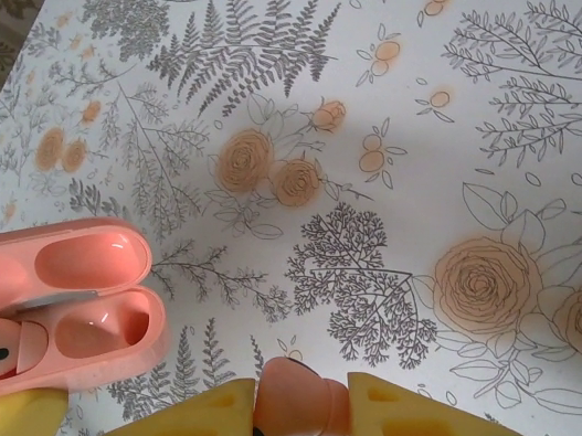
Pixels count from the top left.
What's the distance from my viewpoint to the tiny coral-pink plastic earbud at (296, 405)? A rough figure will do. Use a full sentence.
The range from the camera to the tiny coral-pink plastic earbud at (296, 405) is 8 centimeters.

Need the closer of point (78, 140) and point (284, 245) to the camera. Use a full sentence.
Looking at point (78, 140) and point (284, 245), what sits nearer the lens is point (284, 245).

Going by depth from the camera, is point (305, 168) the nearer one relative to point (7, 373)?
No.

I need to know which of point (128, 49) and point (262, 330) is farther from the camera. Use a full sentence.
Of point (128, 49) and point (262, 330), the more remote from the camera is point (128, 49).

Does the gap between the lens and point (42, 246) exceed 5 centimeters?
Yes.

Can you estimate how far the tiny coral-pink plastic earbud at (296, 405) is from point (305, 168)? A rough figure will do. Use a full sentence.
The straight-line distance between point (305, 168) and the tiny coral-pink plastic earbud at (296, 405) is 16 centimeters.

